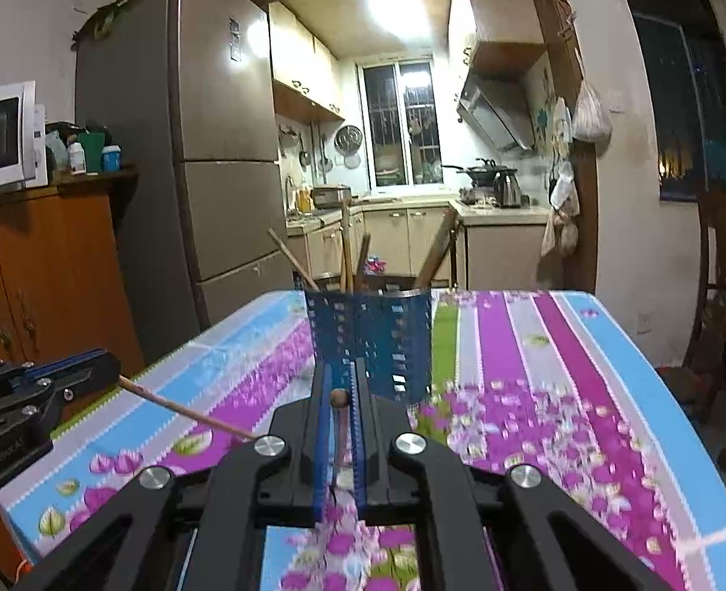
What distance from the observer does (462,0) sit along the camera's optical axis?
59.18 inches

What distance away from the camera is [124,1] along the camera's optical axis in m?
0.77

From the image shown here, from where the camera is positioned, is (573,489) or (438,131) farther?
(438,131)

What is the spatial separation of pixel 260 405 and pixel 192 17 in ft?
3.68

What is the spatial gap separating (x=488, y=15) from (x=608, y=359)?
1.75m

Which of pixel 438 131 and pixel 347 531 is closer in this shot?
pixel 347 531

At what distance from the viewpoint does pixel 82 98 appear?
950mm

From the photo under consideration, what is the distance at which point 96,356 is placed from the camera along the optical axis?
0.491ft

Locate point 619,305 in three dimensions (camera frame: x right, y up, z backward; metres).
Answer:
(1.171, -0.055, -1.391)

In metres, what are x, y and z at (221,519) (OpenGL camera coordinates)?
(-0.026, -0.043, -0.057)

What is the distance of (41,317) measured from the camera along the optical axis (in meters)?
0.67

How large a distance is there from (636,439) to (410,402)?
26.7 centimetres

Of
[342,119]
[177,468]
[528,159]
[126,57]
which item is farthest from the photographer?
[342,119]

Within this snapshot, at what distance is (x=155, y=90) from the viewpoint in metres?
0.85

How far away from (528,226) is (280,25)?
1.95 metres

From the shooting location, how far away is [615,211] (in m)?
1.28

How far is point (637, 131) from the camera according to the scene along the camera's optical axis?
1.16 meters

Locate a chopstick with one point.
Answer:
[188, 412]
